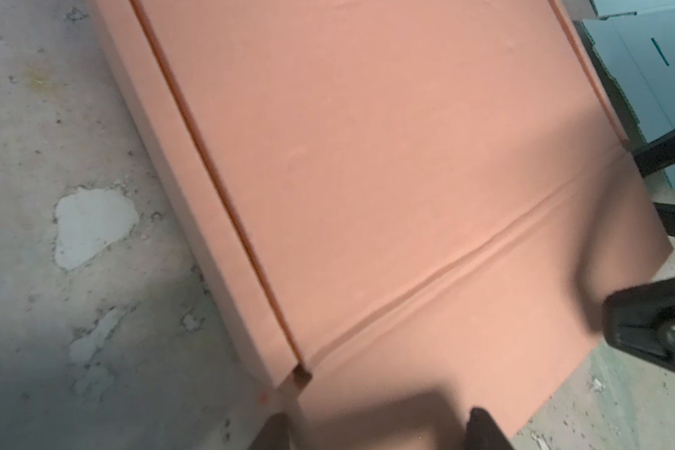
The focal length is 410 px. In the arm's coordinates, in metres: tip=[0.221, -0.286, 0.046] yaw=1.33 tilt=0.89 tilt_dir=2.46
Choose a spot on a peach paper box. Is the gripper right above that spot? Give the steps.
Peach paper box: pixel (356, 76)
Going straight down, the gripper lands at: (371, 430)
Gap right in the image ≈ -0.007 m
Gap up in the image ≈ 0.082 m
Image right, in the arm's axes = (cos(yaw), sin(yaw)) = (cos(1.33), sin(1.33)) = (0.238, 0.971)
Image up, in the arm's axes = (-sin(yaw), cos(yaw)) = (-0.971, 0.238)
Move = gap right * image right + gap up * image up = -0.007 * (0.238, 0.971) + 0.082 * (-0.971, 0.238) = (-0.081, 0.013) m
New position = tip + move = (0.221, -0.286) + (-0.081, 0.013) = (0.140, -0.273) m
Distance to move = sqrt((-0.081)^2 + 0.013^2) = 0.082 m
Lined up (within 0.02 m)? 0.082 >= 0.02, so no
